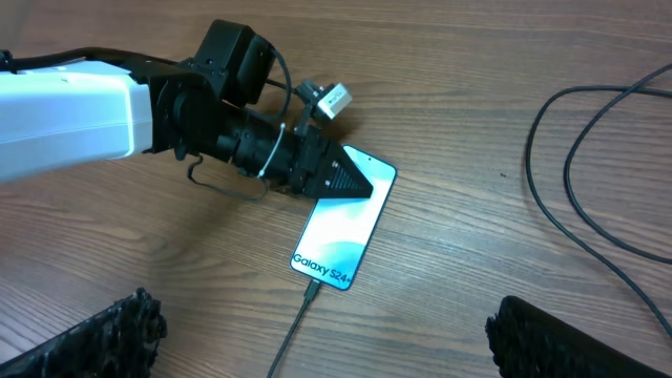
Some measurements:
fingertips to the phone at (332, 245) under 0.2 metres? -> no
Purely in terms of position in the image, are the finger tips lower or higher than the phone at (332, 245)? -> lower
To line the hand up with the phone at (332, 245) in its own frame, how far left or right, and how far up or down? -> left by 0.003 metres, down by 0.160 metres
